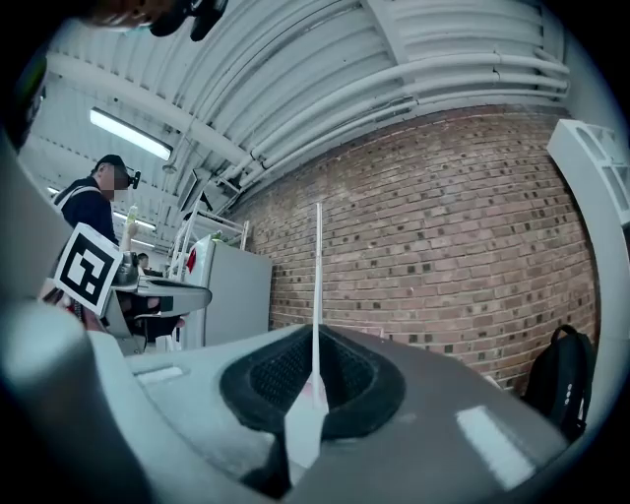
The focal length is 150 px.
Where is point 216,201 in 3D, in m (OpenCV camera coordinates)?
(-1.570, -0.805, 2.069)

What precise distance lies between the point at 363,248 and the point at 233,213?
2.228m

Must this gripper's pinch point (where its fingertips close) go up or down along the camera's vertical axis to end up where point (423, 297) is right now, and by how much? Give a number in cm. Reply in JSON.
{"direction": "down", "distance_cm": 17.7}

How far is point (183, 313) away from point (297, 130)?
5.056 feet

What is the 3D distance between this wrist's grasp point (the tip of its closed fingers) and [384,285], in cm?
76.9

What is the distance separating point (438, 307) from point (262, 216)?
5.794ft

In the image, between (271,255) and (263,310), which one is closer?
(263,310)

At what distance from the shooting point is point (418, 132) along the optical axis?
31.83 inches

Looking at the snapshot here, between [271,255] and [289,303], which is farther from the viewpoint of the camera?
[271,255]

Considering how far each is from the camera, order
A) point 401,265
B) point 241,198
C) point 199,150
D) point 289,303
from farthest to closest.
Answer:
point 241,198, point 199,150, point 289,303, point 401,265

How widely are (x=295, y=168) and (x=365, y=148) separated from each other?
79.8cm

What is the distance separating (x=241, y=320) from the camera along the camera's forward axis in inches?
35.40

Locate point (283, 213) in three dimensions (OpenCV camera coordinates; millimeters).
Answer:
(-299, -380, 1433)

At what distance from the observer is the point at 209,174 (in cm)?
180.0

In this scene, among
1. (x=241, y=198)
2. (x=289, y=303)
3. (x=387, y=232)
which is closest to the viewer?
(x=387, y=232)

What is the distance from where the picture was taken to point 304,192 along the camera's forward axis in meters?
1.332

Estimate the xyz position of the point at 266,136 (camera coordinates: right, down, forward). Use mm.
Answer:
(-563, -1355, 1451)

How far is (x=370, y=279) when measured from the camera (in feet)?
2.655

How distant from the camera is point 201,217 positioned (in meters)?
1.252

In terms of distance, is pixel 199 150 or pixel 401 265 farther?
pixel 199 150

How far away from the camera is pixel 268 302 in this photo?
44.38 inches

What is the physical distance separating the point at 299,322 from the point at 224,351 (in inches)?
41.46

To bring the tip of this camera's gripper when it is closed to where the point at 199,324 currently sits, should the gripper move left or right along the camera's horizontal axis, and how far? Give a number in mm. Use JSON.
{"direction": "left", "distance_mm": 648}

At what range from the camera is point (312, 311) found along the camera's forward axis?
0.971 m

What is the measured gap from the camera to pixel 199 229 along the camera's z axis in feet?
4.398

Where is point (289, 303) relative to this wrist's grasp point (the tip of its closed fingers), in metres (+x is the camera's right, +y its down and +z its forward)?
(-0.179, 0.348, 0.993)

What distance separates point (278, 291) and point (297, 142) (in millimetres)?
1348
